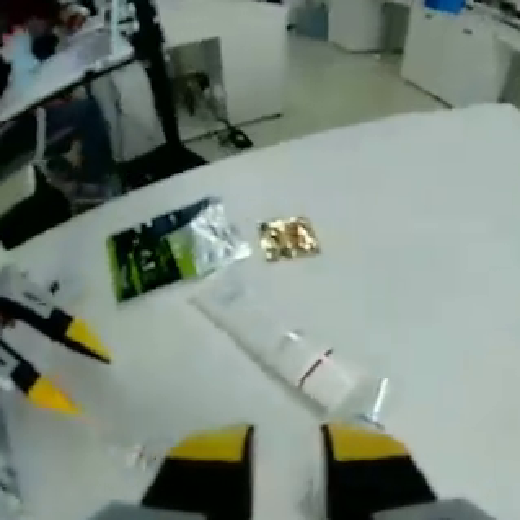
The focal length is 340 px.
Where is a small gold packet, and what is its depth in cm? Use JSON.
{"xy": [289, 237], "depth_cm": 40.5}
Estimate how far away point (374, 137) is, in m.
0.55
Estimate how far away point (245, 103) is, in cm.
194.7
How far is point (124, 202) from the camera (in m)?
0.45
